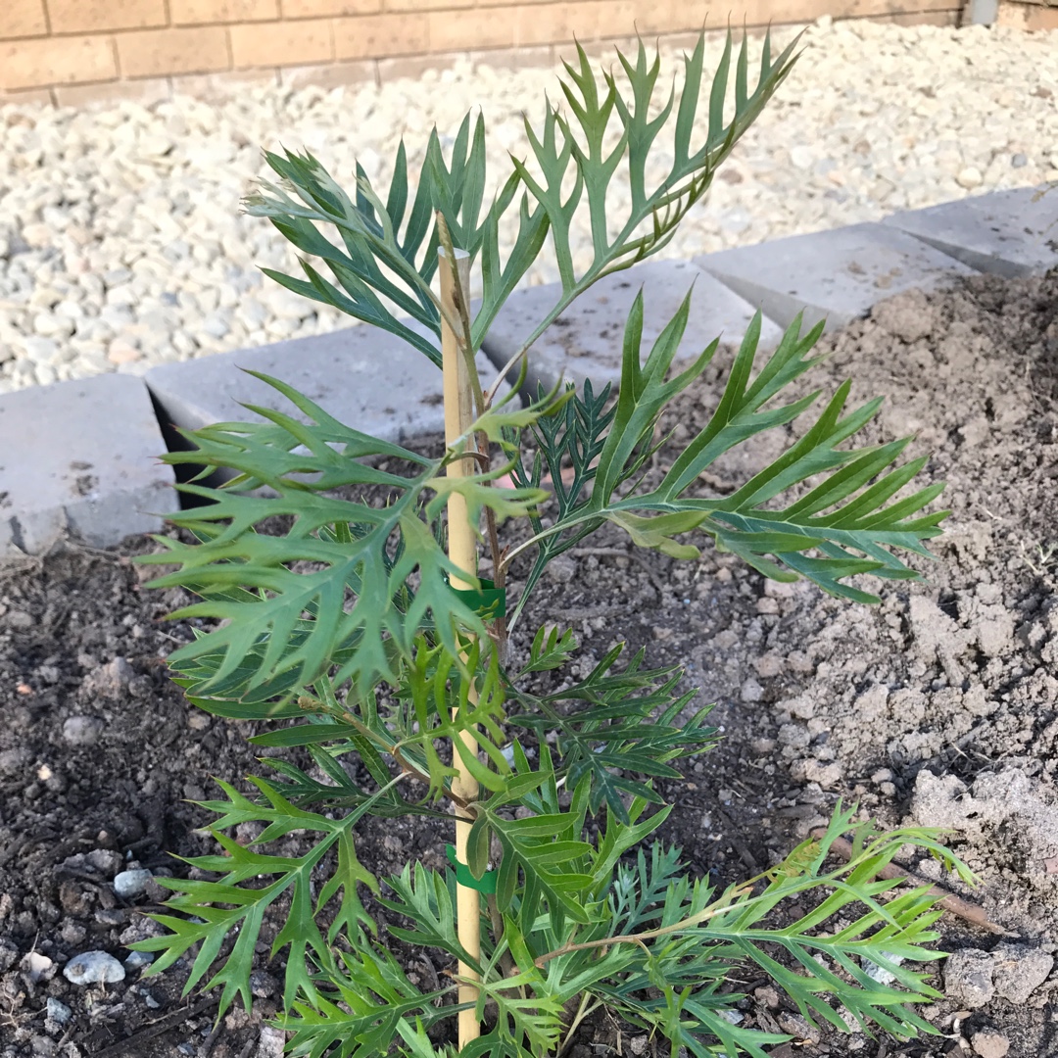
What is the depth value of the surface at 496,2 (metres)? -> 3.26
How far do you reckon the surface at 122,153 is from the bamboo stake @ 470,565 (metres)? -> 2.16
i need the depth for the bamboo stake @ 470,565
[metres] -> 0.87
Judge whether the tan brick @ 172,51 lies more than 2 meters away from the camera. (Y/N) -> Y.
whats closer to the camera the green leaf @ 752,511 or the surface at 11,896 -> green leaf @ 752,511
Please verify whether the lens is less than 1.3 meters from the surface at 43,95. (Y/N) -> N.
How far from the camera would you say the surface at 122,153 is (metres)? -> 2.79
